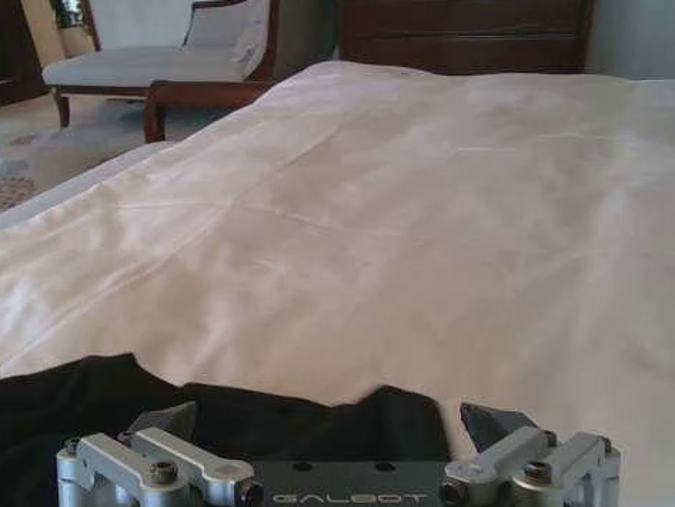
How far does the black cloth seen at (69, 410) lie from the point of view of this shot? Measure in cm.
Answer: That's 30.0 cm.
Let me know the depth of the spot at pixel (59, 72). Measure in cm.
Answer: The camera is 337.6 cm from the spot at pixel (59, 72).
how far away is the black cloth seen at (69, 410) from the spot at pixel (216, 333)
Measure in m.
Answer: Around 0.158 m.
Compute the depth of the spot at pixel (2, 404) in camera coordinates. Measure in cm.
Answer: I'd estimate 29.5 cm.
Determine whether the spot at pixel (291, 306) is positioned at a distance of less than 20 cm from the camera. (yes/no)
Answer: No
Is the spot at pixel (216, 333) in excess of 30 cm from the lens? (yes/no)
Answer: Yes
